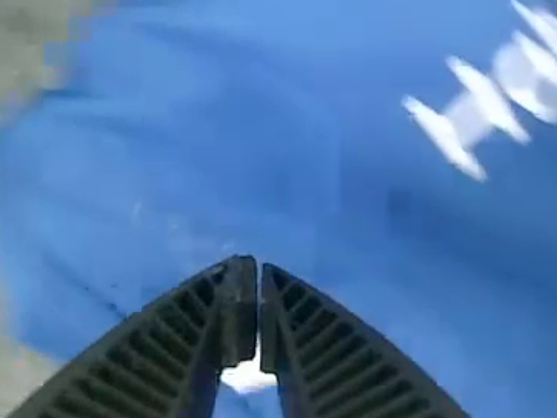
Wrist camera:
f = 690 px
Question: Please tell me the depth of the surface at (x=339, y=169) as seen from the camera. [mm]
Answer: 198 millimeters

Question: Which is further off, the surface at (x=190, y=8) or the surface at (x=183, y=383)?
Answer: the surface at (x=190, y=8)

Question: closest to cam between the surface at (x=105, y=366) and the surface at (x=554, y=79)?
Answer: the surface at (x=105, y=366)

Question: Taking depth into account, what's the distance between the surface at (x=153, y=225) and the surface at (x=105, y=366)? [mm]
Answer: 103 millimeters

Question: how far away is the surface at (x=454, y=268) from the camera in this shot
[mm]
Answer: 205 millimeters

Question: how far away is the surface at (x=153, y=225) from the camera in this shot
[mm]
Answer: 202 millimeters

